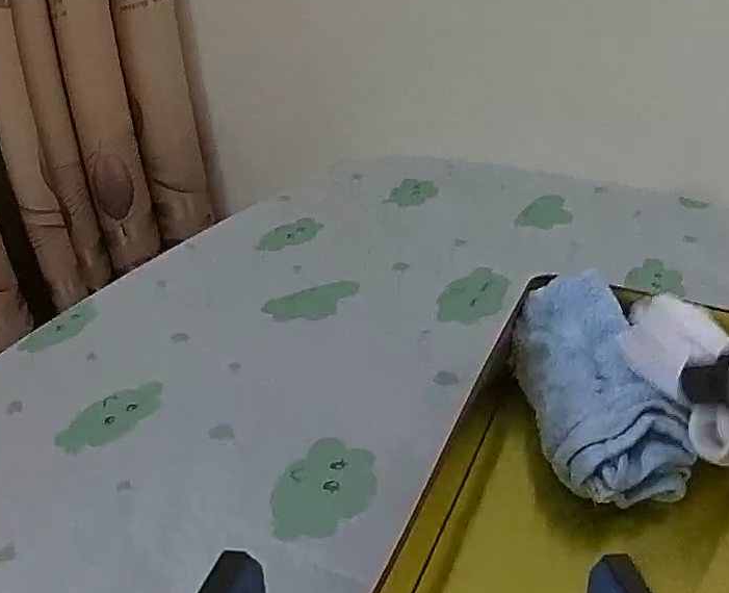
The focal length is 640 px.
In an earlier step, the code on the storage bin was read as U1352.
Any idea how far the rolled blue towel at (x=602, y=411) is from the table at (x=186, y=421)?
It comes to 206 millimeters.
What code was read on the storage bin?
The code on the storage bin was U1352.
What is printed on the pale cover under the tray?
Green cloud-like shapes with faces
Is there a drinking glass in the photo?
No
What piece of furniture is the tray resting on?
Table
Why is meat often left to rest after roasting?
Resting helps the meat keep its juices when it is cut.
